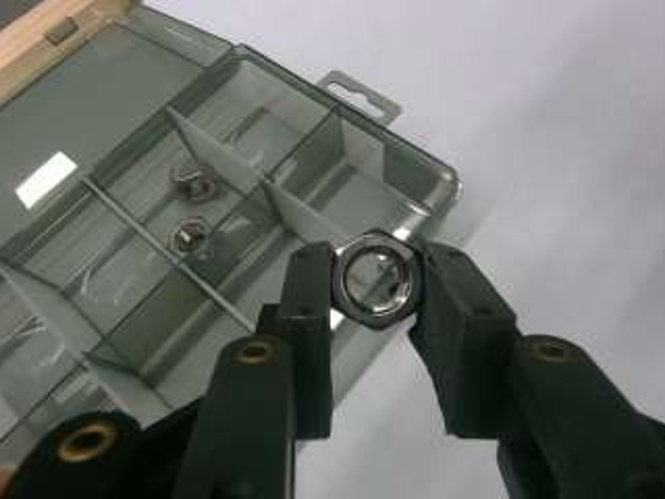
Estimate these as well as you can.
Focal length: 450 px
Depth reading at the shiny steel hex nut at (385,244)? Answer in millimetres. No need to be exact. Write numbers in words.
eighty-nine millimetres
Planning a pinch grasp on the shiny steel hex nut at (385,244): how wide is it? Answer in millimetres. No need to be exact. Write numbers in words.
eighteen millimetres
